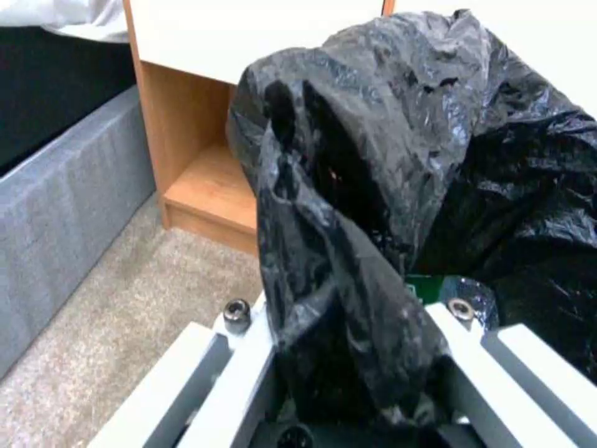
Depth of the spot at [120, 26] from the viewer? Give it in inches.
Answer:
It's 20.4 inches away.
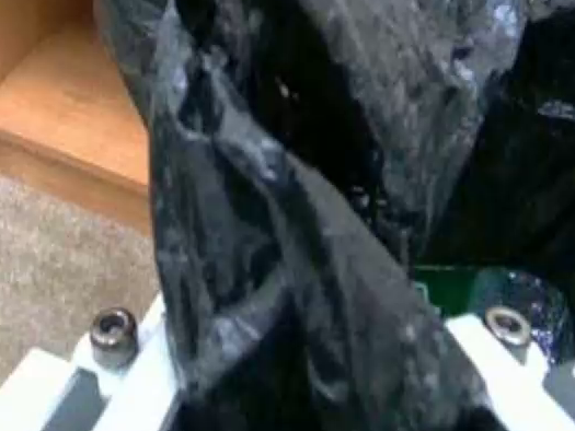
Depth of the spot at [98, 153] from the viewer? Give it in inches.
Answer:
It's 22.1 inches away.
